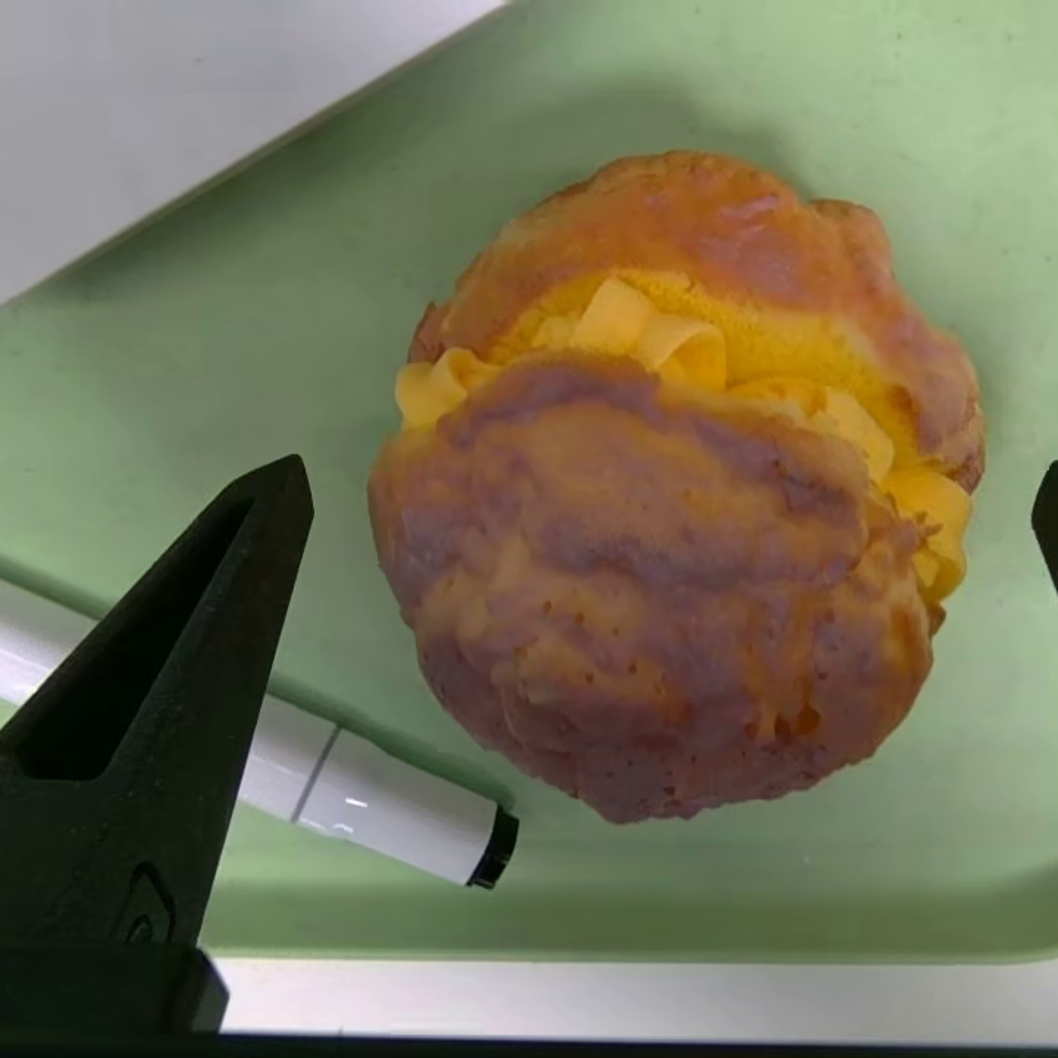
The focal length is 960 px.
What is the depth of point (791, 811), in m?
0.17
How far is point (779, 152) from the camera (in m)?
0.12
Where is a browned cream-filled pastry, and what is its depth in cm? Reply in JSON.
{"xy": [679, 468], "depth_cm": 9.0}
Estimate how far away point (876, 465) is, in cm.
10.1
